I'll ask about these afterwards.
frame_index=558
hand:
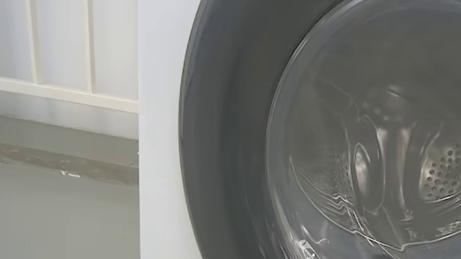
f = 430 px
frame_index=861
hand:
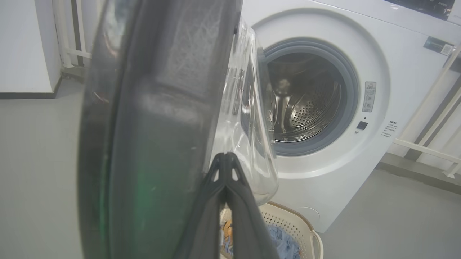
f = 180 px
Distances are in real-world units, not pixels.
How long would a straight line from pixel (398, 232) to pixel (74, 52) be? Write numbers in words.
Two hundred sixty centimetres.
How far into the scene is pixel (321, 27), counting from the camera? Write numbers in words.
Forty-two centimetres.
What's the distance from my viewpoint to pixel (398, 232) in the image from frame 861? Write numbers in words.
Eighty-one centimetres.
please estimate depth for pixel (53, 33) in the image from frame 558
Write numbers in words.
One hundred fifty-six centimetres.
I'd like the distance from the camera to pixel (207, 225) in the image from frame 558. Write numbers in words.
Forty-eight centimetres.
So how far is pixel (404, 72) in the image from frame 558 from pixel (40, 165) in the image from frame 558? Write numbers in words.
One hundred forty centimetres.
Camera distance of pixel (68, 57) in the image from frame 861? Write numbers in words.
One hundred fifty-three centimetres.
